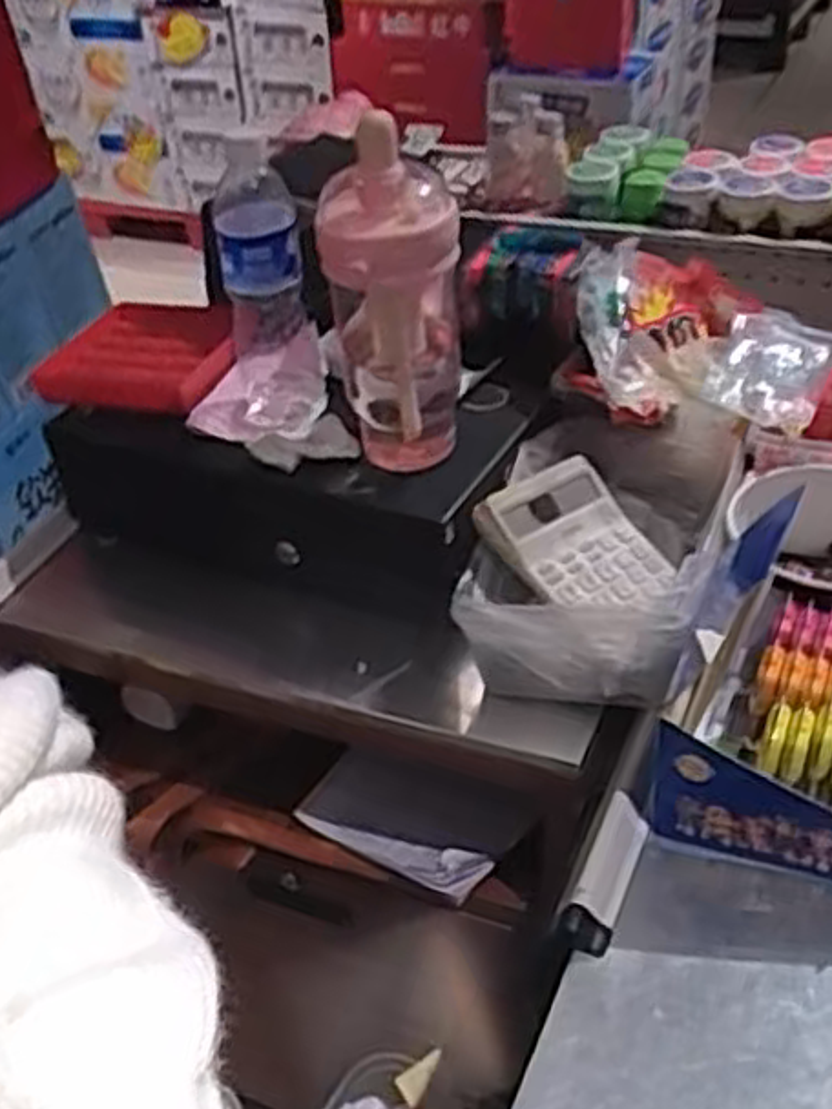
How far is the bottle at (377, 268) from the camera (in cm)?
82.9
